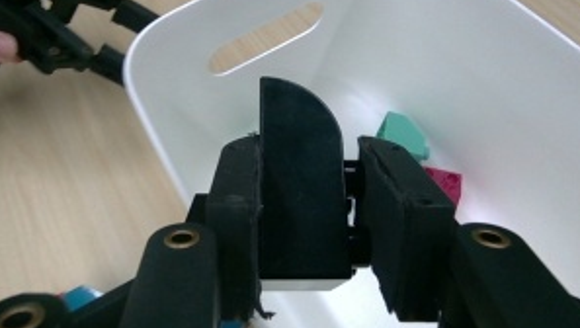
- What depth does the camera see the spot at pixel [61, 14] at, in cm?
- The spot at pixel [61, 14] sits about 30.6 cm away.
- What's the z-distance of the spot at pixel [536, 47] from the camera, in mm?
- Its depth is about 211 mm.
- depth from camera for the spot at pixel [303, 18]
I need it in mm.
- Approximately 402 mm.
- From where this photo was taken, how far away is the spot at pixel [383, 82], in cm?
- Approximately 32.0 cm.
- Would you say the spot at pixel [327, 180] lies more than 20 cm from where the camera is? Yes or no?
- no
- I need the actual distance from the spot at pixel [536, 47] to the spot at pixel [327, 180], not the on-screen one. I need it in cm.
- Roughly 17.0 cm.
